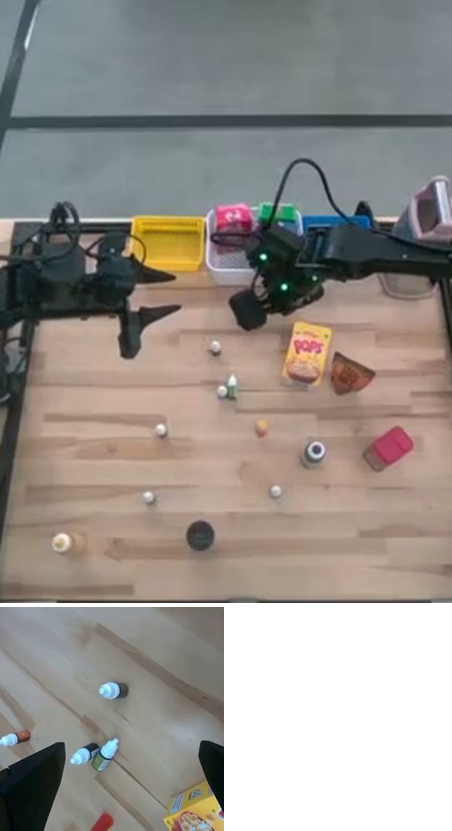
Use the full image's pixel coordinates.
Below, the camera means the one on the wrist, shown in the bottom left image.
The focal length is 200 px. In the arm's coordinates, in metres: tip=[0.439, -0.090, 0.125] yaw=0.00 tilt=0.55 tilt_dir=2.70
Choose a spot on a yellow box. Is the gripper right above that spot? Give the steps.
Yellow box: pixel (203, 806)
Going straight down, the gripper lands at: (185, 721)
Offset right in the image ≈ 0.027 m
Offset up in the image ≈ -0.069 m
Image right, in the arm's axes = (cos(yaw), sin(yaw)) = (cos(0.00), sin(0.00)) = (1.000, 0.000)
Image up, in the arm's axes = (-sin(yaw), cos(yaw)) = (0.000, 1.000)
Move = offset right · image right + offset up · image up = 0.027 · (1.000, 0.000) + (-0.069) · (0.000, 1.000) = (0.027, -0.069) m
Target = tip + move = (0.439, -0.090) + (0.027, -0.069) = (0.466, -0.159) m
Length of the move = √(0.027² + (-0.069)²) = 0.074 m
Lined up (within 0.02 m)? 0.074 ≥ 0.02, so no
